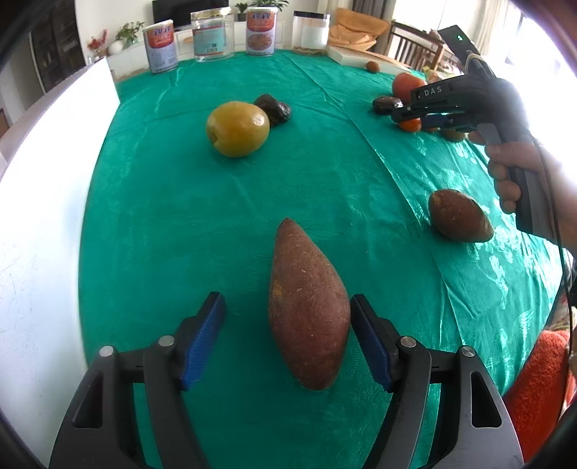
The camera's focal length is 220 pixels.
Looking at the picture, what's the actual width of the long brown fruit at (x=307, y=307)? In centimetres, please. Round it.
about 4 centimeters

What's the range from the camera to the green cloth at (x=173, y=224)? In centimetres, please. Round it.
about 14 centimeters

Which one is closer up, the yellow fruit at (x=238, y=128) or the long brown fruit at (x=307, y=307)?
the long brown fruit

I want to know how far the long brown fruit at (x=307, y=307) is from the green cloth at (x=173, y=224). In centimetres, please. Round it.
about 11 centimeters

